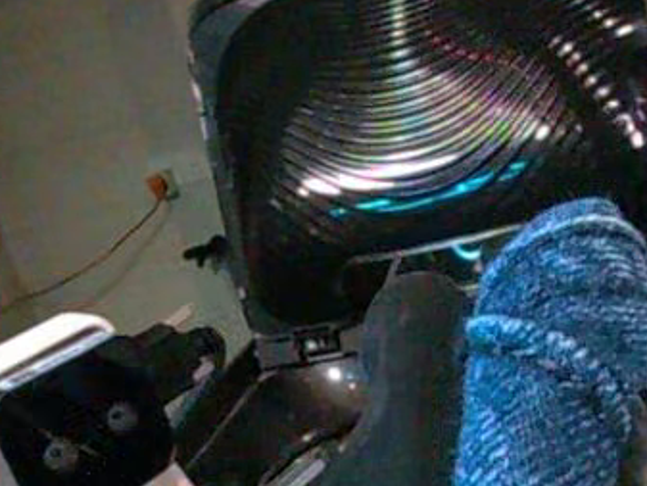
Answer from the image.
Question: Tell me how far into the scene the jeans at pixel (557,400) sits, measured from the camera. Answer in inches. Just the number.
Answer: 2.3

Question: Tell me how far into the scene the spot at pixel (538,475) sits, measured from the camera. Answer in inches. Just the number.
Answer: 2.2

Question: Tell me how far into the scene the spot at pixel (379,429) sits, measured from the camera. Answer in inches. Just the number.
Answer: 2.6

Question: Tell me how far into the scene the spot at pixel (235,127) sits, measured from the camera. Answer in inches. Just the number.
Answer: 33.3

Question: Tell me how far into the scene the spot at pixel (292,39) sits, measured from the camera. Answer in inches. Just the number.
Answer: 32.0

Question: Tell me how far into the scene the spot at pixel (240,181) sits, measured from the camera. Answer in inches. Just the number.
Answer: 33.1

